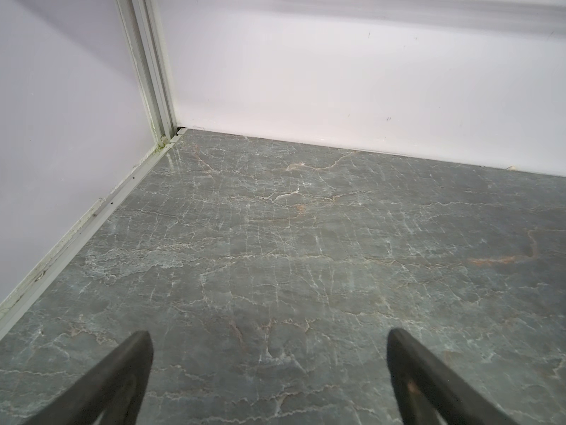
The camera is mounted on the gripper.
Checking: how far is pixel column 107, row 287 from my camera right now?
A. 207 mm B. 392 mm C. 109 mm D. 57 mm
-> A
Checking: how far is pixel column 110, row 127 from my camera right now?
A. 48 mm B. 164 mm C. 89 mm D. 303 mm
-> D
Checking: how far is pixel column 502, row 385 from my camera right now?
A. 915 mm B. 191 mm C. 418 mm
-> B
